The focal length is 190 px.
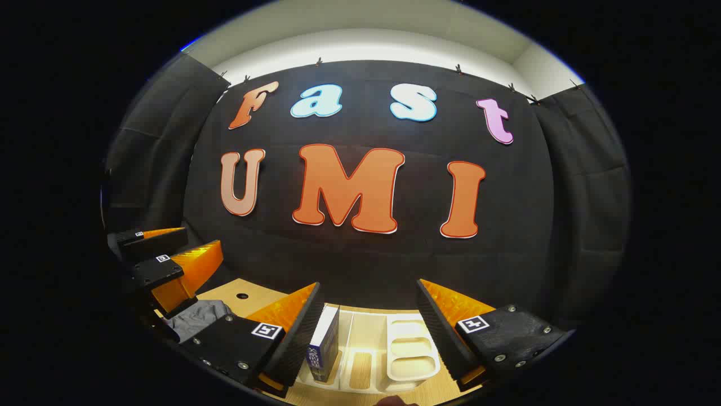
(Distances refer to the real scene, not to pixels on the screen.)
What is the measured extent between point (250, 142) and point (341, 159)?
1.472ft

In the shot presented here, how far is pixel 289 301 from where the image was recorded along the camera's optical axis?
10.3 centimetres

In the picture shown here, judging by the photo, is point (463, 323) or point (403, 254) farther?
point (403, 254)

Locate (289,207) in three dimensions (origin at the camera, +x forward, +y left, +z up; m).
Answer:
(0.629, 0.268, -0.001)

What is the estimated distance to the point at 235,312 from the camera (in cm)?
42.2

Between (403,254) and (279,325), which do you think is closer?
(279,325)

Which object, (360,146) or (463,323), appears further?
(360,146)

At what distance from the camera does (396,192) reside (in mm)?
585

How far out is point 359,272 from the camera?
62.3 centimetres

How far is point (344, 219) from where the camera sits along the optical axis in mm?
604

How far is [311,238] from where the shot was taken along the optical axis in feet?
2.067

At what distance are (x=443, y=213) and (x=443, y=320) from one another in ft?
1.826

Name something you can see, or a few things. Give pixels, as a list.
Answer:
- white bookshelf [411,349]
- grey schoolbag [197,318]
- blue-spined book [324,344]

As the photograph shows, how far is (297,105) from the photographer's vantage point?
2.061 ft

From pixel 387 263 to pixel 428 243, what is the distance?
16.4cm

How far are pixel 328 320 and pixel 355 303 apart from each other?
0.410m

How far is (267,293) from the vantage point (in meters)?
0.639

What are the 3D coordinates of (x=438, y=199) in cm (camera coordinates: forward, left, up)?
(57.6, -26.2, 3.2)
